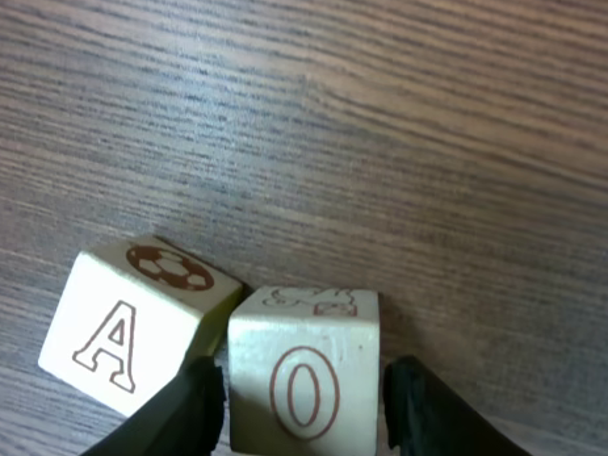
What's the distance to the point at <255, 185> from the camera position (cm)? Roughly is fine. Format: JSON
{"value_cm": 11}

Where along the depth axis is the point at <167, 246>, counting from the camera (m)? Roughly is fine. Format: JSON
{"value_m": 0.12}

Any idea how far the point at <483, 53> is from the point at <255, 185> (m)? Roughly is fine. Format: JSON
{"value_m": 0.07}

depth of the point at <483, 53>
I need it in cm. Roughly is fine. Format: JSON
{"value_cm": 10}

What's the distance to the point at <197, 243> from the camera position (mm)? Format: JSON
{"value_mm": 118}

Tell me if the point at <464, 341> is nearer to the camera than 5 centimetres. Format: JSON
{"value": false}

